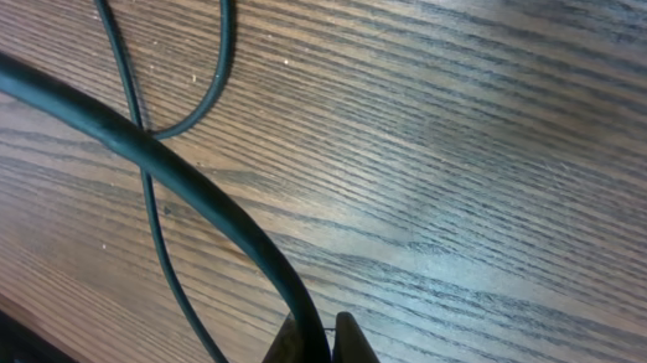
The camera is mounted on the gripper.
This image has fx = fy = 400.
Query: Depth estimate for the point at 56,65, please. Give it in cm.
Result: Its depth is about 19.2 cm.
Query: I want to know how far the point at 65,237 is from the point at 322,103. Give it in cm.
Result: That's roughly 19.5 cm.
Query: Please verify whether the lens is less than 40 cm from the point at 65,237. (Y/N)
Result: Y
